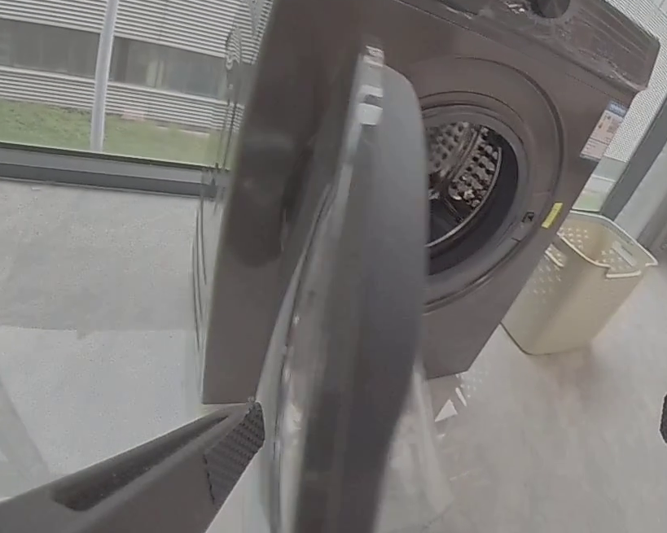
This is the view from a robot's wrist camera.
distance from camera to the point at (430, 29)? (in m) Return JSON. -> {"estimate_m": 0.400}
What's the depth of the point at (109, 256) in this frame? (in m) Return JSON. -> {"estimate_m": 0.976}
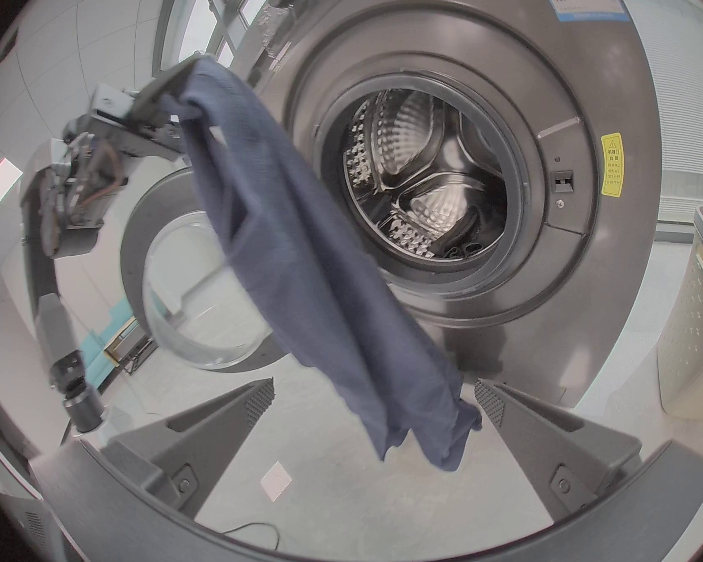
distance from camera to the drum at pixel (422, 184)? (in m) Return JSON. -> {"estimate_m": 0.523}
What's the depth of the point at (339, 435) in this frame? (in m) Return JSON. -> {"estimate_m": 0.498}
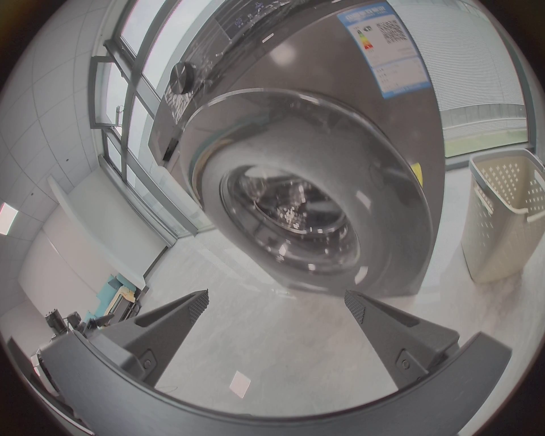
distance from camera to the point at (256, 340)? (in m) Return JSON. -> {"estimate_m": 0.567}
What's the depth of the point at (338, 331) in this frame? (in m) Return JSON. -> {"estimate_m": 0.433}
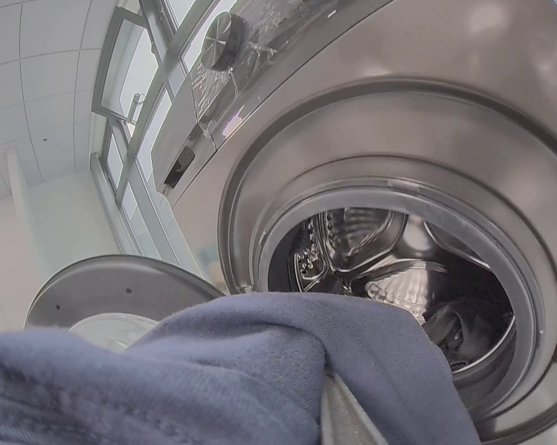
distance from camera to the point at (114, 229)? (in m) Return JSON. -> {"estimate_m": 2.961}
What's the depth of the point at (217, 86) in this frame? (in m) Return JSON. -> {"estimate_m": 0.214}
